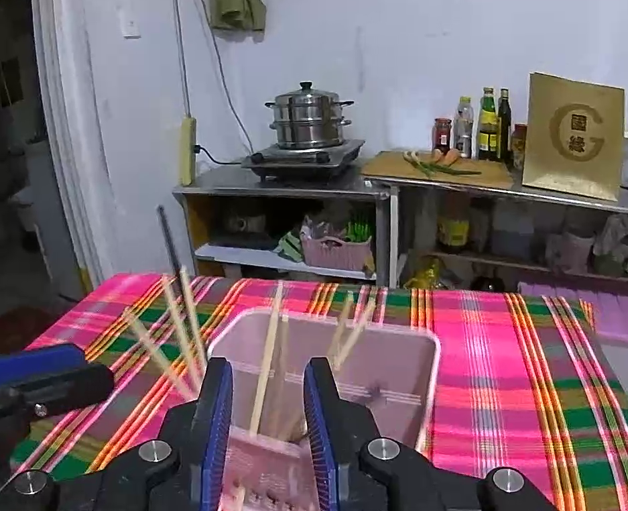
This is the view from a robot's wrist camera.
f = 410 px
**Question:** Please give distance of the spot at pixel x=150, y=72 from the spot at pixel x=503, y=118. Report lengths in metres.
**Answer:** It comes to 1.211 metres.

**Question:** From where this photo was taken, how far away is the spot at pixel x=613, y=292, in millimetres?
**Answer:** Its depth is about 1215 millimetres.

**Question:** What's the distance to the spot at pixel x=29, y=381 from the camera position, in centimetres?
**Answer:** The spot at pixel x=29, y=381 sits about 12.6 centimetres away.

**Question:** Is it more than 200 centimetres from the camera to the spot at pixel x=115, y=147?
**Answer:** No.

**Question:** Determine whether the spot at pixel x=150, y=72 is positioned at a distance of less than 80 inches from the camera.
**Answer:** Yes.

